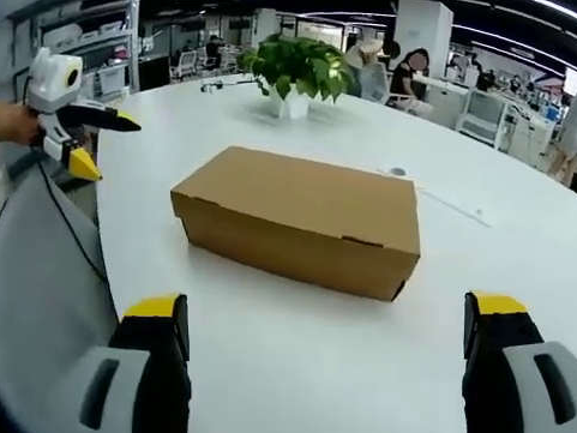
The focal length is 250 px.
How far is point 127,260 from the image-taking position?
31.9cm

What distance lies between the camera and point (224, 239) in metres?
0.308

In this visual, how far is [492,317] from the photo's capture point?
0.067 metres

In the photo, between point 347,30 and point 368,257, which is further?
point 347,30

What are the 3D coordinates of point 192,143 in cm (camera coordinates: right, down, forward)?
(-26.9, -19.2, 64.2)

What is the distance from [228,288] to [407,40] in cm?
588.9

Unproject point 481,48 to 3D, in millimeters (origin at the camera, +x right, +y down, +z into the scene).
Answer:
(4537, -3964, 3702)

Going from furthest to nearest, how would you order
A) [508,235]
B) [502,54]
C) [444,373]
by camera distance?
1. [502,54]
2. [508,235]
3. [444,373]

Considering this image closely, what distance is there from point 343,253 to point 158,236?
0.934ft

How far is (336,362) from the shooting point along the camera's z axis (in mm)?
227

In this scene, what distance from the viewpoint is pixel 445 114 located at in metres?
2.374

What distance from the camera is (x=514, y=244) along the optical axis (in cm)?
33.4

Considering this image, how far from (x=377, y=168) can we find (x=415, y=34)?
5.487 metres

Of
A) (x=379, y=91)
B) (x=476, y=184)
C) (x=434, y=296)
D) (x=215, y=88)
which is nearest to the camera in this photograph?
(x=434, y=296)

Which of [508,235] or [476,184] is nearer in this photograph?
[508,235]

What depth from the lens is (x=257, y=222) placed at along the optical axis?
26.5 cm

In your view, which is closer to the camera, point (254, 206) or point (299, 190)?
point (254, 206)

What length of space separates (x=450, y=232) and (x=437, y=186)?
0.159 metres

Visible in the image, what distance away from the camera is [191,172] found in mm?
519

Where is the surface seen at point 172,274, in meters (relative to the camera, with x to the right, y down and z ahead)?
(-0.158, 0.080, 0.311)

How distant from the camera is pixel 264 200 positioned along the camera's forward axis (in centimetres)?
28.4

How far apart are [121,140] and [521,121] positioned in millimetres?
3226

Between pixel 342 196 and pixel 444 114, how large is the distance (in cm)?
297.0
